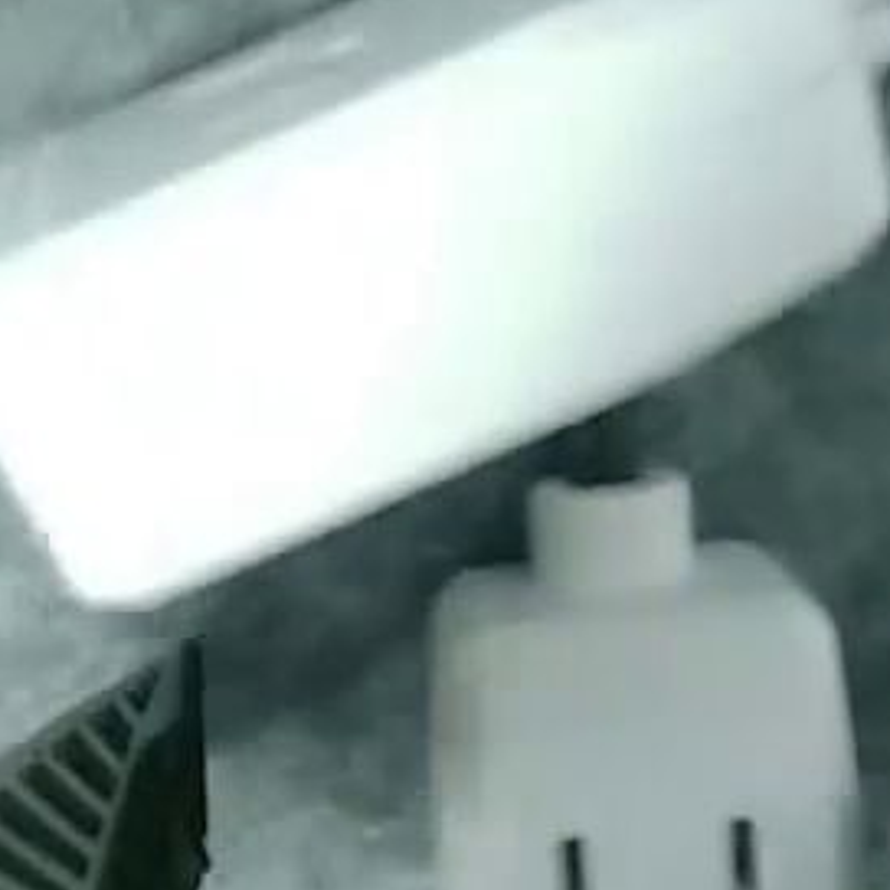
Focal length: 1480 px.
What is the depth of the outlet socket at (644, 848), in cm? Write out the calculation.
Actual size ≈ 3.2 cm
Edge pixels: (440, 862), (854, 834)
Size in the image = sqrt((854 - 440)^2 + (862 - 834)^2) = 415 px
Depth = focal length * actual size / size in the image = 1480 * 3.2 / 415 = 11.4 cm
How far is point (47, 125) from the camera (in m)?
0.122
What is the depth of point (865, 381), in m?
0.124
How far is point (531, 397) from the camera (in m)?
0.089
